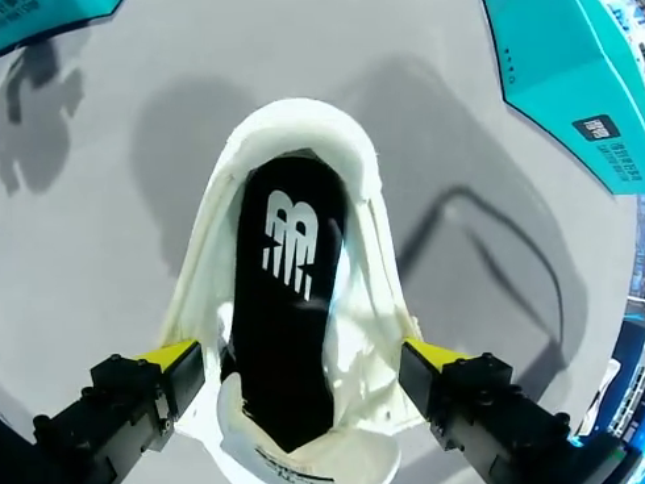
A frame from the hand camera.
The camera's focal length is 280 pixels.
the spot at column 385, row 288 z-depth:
119 mm
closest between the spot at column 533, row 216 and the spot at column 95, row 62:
the spot at column 95, row 62
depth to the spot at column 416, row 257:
211 mm
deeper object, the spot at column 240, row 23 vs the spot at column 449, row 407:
the spot at column 240, row 23
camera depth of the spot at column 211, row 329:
117 mm
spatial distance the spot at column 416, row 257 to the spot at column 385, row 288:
104 mm
